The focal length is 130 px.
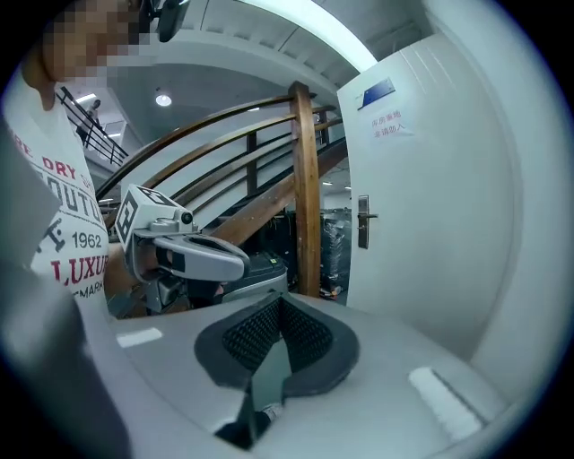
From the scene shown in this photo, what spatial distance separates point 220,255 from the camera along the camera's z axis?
0.125 metres

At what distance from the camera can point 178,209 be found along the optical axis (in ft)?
0.550

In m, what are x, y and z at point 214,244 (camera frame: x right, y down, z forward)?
(-0.092, 0.021, 0.162)

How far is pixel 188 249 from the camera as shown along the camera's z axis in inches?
4.60

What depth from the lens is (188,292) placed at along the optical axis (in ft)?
0.504

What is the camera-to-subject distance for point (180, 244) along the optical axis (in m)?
0.122

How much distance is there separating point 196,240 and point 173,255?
0.145 feet

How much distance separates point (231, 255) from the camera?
13.4 centimetres

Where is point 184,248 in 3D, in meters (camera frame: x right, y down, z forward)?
(-0.102, 0.021, 0.116)

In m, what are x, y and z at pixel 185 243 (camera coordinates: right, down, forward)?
(-0.111, 0.017, 0.127)

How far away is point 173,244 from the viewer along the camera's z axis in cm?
11.7

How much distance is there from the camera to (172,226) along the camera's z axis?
0.149 meters

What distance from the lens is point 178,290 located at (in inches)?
5.72
